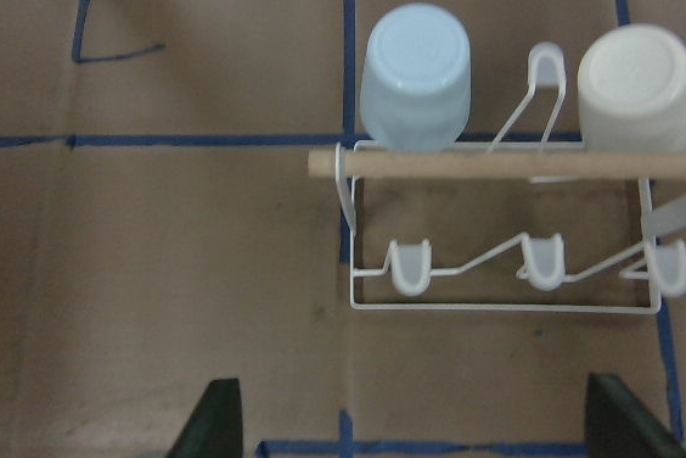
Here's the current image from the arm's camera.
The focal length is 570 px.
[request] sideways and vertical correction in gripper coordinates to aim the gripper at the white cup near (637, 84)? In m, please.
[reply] Move 0.136 m to the right and 0.096 m up.
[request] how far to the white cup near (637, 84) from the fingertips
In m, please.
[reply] About 0.233 m from the white cup near (637, 84).
